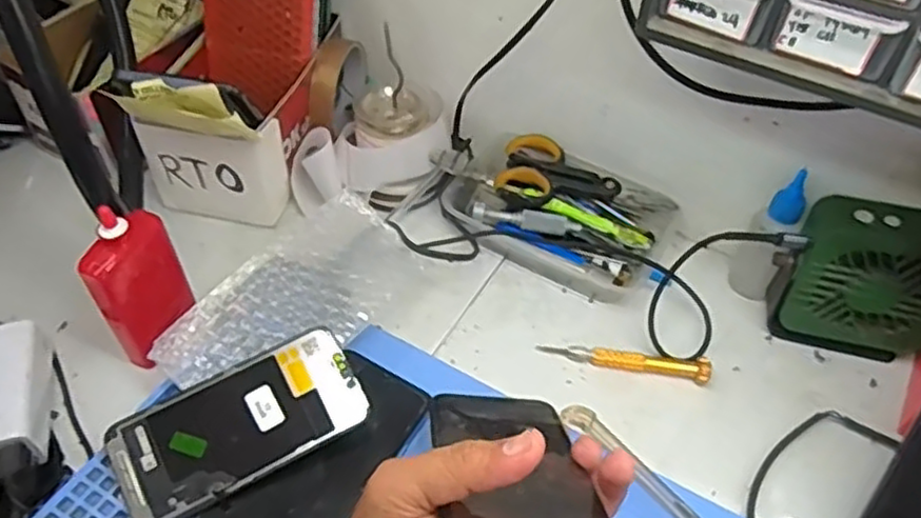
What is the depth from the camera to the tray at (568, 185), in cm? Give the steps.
Opposite edges: (457, 179), (647, 274)
Real size across the line of sight ≈ 16.8 cm
Size in pixels = √((647 - 457)² + (274 - 179)²) = 212 px
Focal length ≈ 720 px
Distance = focal length × real size / size in pixels = 720 × 16.8 / 212 = 57.1 cm
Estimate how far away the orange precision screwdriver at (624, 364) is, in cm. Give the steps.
Opposite edges: (537, 349), (712, 366)
Real size across the line of sight ≈ 12.3 cm
Size in pixels = √((712 - 537)² + (366 - 349)²) = 176 px
Distance = focal length × real size / size in pixels = 720 × 12.3 / 176 = 50.3 cm
